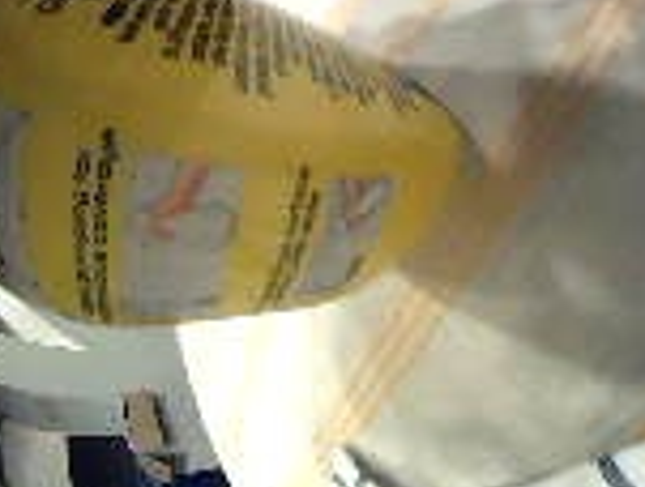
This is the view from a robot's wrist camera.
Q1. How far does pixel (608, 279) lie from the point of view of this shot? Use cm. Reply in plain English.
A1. Pixel (608, 279) has a depth from the camera of 4 centimeters.

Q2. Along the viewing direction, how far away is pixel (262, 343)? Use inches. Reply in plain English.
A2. Along the camera's viewing axis, pixel (262, 343) is 6 inches out.

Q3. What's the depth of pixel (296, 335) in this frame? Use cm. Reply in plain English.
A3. Pixel (296, 335) sits 13 centimeters from the camera.

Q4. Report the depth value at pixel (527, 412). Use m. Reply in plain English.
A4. The distance between the lens and pixel (527, 412) is 0.06 meters.

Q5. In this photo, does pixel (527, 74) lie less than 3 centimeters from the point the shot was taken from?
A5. No.

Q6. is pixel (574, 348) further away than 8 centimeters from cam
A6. No.

